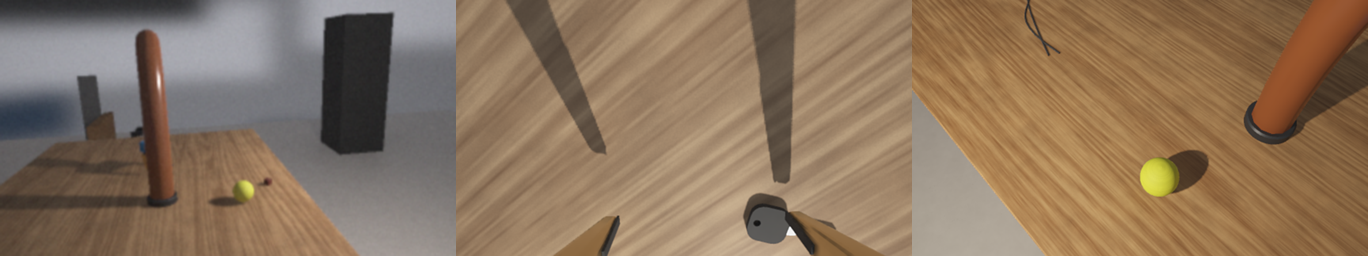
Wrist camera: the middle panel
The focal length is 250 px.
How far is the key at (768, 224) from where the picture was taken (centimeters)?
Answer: Relative to the camera, the key at (768, 224) sits at a depth of 13.2 cm.
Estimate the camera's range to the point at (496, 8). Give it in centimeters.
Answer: Along the camera's viewing axis, the point at (496, 8) is 11.7 cm out.
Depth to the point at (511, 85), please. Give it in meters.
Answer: Along the camera's viewing axis, the point at (511, 85) is 0.126 m out.
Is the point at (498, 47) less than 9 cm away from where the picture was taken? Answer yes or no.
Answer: No
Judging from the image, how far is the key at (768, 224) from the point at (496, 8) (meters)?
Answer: Measured point to point, the key at (768, 224) and the point at (496, 8) are 0.172 m apart.
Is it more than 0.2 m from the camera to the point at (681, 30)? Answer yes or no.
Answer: No
